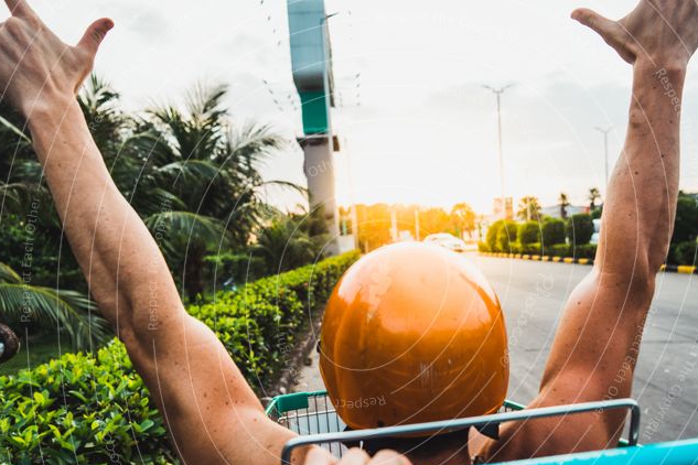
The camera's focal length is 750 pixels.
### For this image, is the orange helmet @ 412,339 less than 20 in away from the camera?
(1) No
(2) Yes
1

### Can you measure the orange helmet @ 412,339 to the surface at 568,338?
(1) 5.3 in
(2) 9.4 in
2

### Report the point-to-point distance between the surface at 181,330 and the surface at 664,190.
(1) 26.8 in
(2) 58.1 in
1

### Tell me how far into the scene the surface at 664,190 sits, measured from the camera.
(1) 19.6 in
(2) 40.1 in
2

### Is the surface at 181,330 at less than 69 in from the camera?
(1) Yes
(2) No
1

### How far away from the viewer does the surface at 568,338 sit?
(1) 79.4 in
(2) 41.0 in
2

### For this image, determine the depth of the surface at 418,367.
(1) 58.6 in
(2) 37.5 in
2

